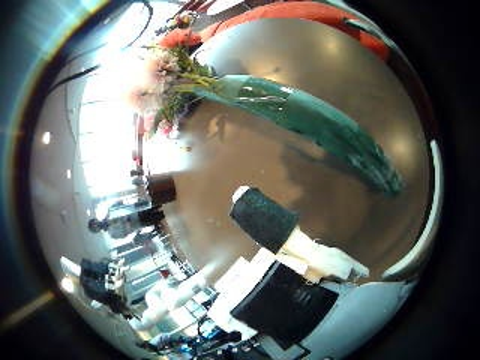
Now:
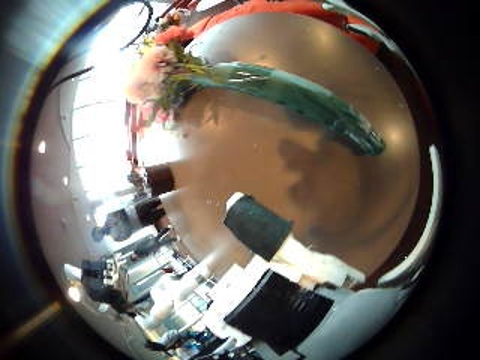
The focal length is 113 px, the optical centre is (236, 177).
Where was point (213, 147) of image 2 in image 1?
[217, 164]
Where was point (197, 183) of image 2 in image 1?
[198, 197]
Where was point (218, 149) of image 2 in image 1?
[221, 166]
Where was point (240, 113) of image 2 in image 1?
[247, 131]
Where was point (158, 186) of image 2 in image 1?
[158, 196]
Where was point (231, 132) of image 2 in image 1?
[236, 151]
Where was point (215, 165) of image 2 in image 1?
[218, 183]
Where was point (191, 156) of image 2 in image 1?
[194, 169]
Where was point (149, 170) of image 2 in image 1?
[150, 179]
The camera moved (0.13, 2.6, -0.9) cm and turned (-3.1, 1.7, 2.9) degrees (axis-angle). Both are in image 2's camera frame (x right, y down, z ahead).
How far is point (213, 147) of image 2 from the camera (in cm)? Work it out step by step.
Same point in image 1: (217, 164)
Lens distortion: small
Without the rotation = (217, 164) rotated by (3.1, -1.7, -2.9) degrees = (213, 159)
Disparity in y = 159 − 147 = 12 px
Pixels from centre = 159 − 177 = -18 px
Depth = (focal length × move down − pixels from centre × move ahead) / disparity = (113 × 2.6 − (-18) × (-0.9)) / 12 = (293.8 − 16.2) / 12 = 277.6 / 12 = 23.1 cm
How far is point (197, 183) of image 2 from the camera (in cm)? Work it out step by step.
Same point in image 1: (198, 197)
Lens distortion: small
Without the rotation = (198, 197) rotated by (3.1, -1.7, -2.9) degrees = (195, 193)
Disparity in y = 193 − 183 = 10 px
Pixels from centre = 193 − 177 = 16 px
Depth = (focal length × move down − pixels from centre × move ahead) / disparity = (113 × 2.6 − 16 × (-0.9)) / 10 = (293.8 − (-14.4)) / 10 = 308.2 / 10 = 30.8 cm
